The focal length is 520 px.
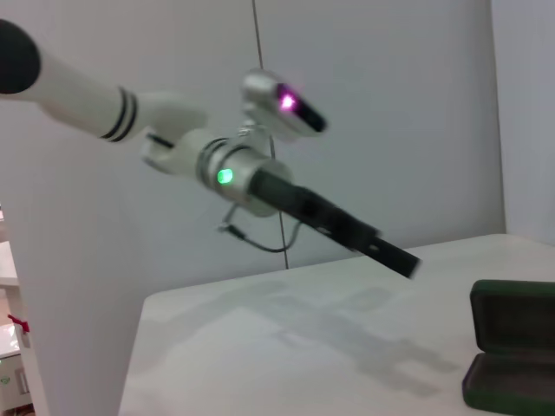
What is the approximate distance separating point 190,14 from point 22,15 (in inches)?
8.78

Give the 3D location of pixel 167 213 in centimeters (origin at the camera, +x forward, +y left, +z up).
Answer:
(80.3, 17.7, -0.6)

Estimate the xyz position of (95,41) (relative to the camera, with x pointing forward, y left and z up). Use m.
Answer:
(0.736, 0.260, 0.234)

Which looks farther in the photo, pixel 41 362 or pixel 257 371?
pixel 41 362

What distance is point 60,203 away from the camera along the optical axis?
76.4cm

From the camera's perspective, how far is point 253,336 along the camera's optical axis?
0.602 metres

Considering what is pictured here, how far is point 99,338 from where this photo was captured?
815 mm

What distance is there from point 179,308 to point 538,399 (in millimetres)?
465

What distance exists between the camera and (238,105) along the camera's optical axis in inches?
31.42

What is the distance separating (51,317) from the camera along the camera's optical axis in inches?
31.18

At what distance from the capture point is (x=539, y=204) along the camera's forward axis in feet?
2.688

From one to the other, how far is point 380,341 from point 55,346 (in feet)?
1.686

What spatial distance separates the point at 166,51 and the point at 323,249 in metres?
0.395

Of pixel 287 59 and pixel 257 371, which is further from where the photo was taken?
pixel 287 59

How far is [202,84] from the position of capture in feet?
2.562

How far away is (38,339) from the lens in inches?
31.25

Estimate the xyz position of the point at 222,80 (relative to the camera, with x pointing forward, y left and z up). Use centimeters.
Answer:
(78.6, 9.1, 19.3)

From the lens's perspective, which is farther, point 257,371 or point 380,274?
point 380,274

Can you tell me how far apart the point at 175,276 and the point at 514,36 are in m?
0.639

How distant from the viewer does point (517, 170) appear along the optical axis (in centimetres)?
85.9

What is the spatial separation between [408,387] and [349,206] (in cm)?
44.3
